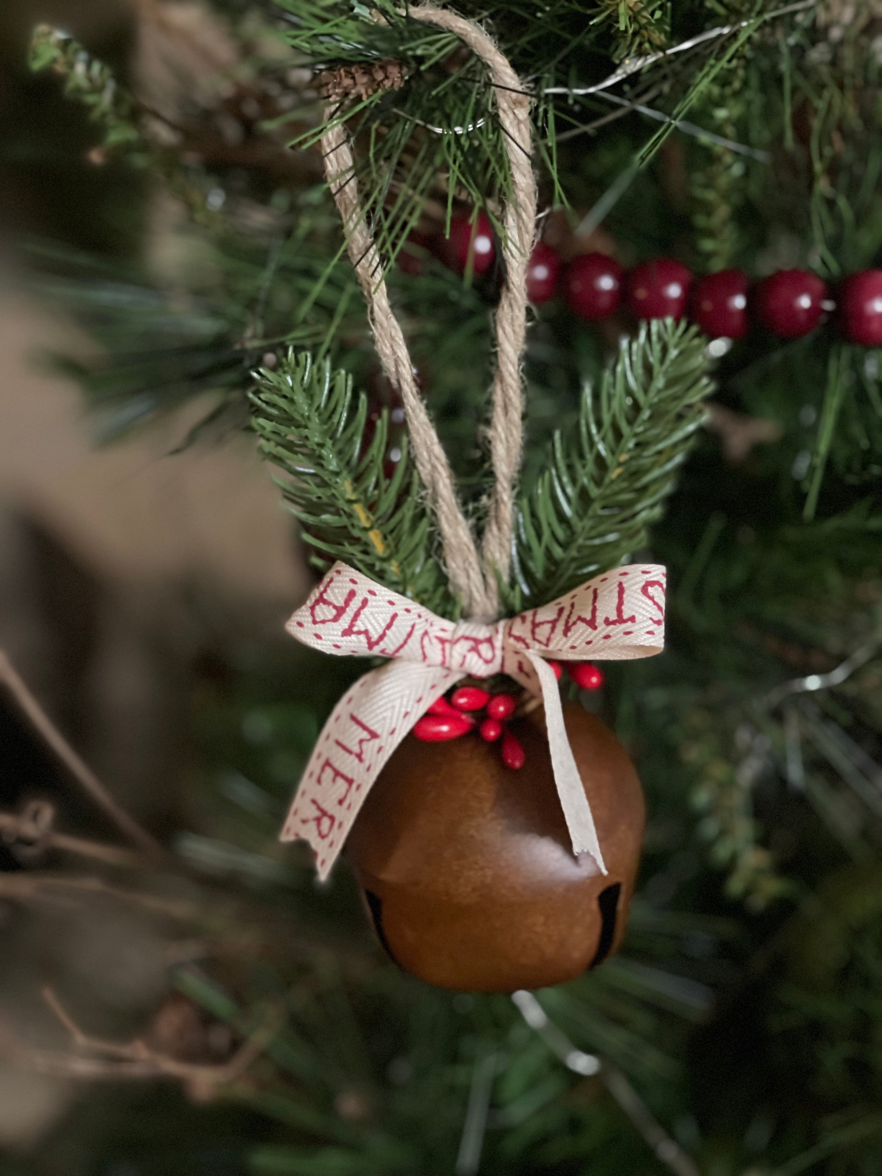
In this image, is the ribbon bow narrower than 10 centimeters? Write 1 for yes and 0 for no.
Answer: 1
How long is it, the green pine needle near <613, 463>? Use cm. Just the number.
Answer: 7.2
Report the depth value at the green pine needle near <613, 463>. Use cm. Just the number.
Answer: 25.1
